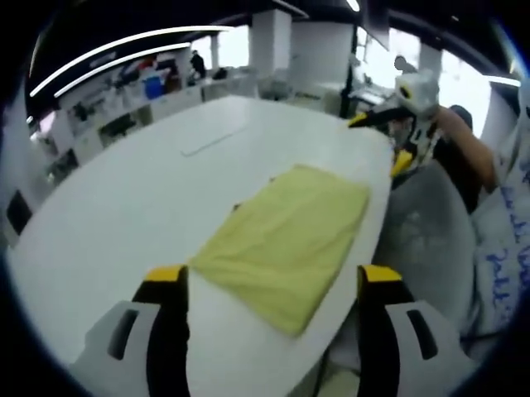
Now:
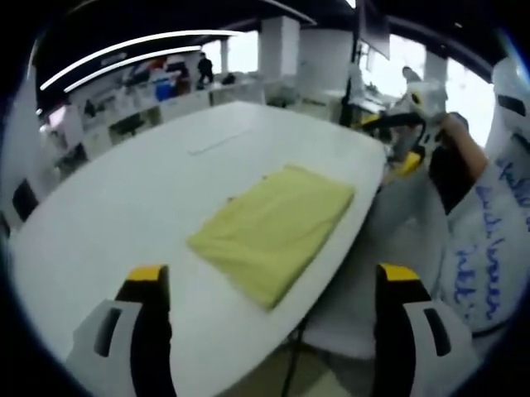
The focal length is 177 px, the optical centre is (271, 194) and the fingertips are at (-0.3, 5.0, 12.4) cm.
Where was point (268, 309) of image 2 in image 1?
[295, 336]
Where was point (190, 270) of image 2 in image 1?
[201, 295]
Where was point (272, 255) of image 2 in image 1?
[293, 275]
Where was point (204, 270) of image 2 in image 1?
[217, 296]
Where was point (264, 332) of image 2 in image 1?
[291, 362]
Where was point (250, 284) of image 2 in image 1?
[271, 310]
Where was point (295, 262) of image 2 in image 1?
[319, 281]
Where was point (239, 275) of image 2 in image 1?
[258, 302]
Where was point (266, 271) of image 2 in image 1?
[288, 294]
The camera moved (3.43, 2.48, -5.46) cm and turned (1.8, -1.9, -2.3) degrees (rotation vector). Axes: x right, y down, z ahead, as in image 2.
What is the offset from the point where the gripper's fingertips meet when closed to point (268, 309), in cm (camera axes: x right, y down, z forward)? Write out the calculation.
In image 1: (295, 336)
Lens distortion: too large to triangulate
Depth by eye ≈ 23.0 cm
Right of the camera ≈ -0.3 cm
Down from the camera ≈ 17.6 cm
Offset = (right, down, depth) - fingertips = (-0.3, 17.6, 23.0) - (-0.3, 5.0, 12.4) = (0.0, 12.6, 10.6) cm
Is that point where the fingertips would close? no
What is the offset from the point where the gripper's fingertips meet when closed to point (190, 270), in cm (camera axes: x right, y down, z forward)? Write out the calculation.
In image 1: (201, 295)
Lens distortion: too large to triangulate
Depth by eye ≈ 27.0 cm
Right of the camera ≈ -14.3 cm
Down from the camera ≈ 13.6 cm
Offset = (right, down, depth) - fingertips = (-14.3, 13.6, 27.0) - (-0.3, 5.0, 12.4) = (-14.0, 8.6, 14.6) cm
Is that point where the fingertips would close? no
